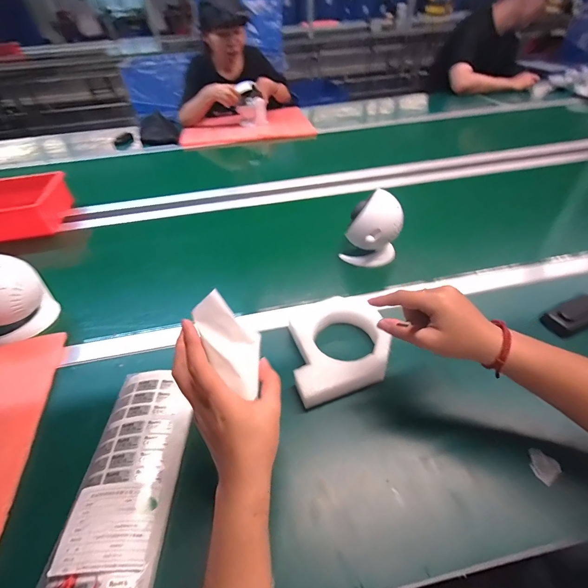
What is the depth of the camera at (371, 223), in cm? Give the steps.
Edges: (385, 190), (362, 267)
Actual size ≈ 16.2 cm
Size in the image = √((385 − 362)² + (267 − 190)²) = 80 px
Focal length ≈ 320 px
Depth = focal length × actual size / size in the image = 320 × 16.2 / 80 = 64.8 cm
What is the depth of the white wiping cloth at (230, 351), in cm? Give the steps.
Edges: (191, 312), (258, 383)
Actual size ≈ 9.7 cm
Size in the image = √((258 − 191)² + (383 − 312)²) = 98 px
Depth = focal length × actual size / size in the image = 320 × 9.7 / 98 = 31.7 cm
